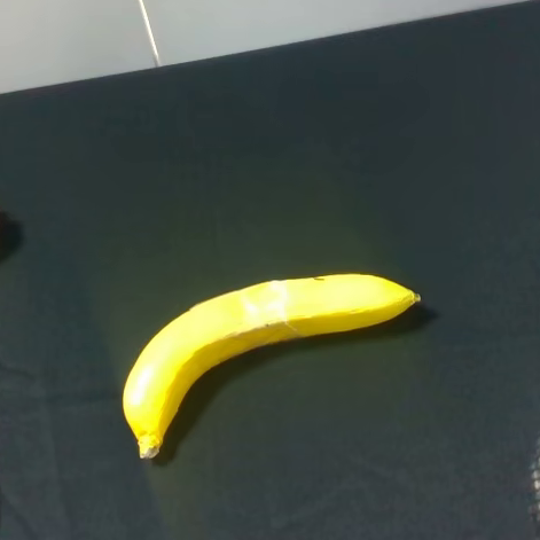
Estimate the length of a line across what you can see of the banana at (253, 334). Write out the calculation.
True size ≈ 16.7 cm
Opposite edges: (123, 410), (360, 274)
Size in the image = √((360 - 123)² + (410 - 274)²) = 273 px
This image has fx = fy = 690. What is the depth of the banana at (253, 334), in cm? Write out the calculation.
Depth = focal length × true size / size in the image = 690 × 16.7 / 273 = 42.2 cm
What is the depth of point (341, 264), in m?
0.485
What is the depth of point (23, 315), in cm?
49.5
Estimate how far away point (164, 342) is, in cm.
41.6
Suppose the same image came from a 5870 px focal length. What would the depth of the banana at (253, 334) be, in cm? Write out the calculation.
Depth = focal length × true size / size in the image = 5870 × 16.7 / 273 = 359.1 cm
